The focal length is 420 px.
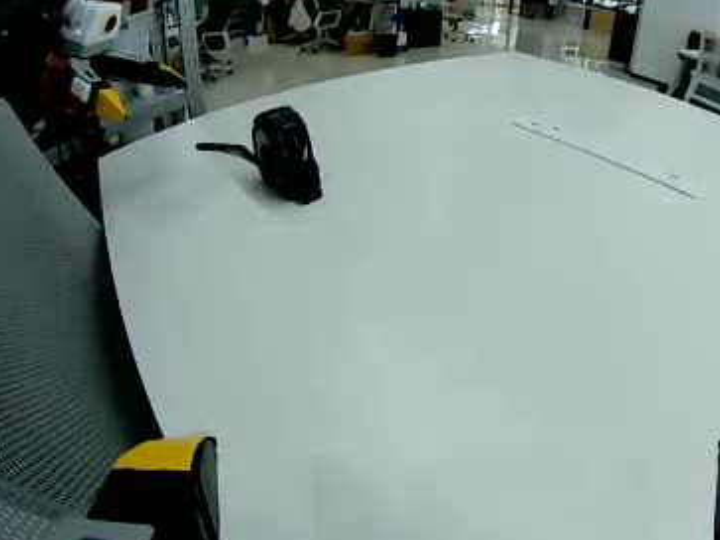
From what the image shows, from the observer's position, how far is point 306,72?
387.0cm

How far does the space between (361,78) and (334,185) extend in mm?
519

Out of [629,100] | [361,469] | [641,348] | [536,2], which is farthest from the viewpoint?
[536,2]

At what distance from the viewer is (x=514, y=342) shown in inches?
10.87

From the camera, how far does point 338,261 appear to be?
36.5cm

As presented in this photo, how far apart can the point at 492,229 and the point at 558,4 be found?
6.585 metres

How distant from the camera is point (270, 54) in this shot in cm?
475.7

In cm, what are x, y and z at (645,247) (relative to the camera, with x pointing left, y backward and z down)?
(-27.8, -34.5, -2.0)

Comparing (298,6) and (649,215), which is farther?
(298,6)

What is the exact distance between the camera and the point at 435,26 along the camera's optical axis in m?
4.418

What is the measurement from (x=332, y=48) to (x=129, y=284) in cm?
507.7

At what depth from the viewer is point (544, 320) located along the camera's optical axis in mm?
288

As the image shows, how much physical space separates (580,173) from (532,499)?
419 millimetres

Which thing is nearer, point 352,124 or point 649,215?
point 649,215

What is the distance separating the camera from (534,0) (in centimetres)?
492.6

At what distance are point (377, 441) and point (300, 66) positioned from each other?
14.951ft

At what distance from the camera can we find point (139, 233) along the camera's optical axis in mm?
430

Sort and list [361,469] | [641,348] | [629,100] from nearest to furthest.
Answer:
1. [361,469]
2. [641,348]
3. [629,100]

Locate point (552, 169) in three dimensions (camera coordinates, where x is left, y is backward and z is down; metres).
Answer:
(-0.239, -0.480, -0.127)

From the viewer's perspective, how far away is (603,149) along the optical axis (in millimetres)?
532

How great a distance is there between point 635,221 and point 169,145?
68.8cm

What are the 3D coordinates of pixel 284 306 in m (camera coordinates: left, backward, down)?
(0.059, -0.325, 0.028)

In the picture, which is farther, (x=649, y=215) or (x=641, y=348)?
(x=649, y=215)
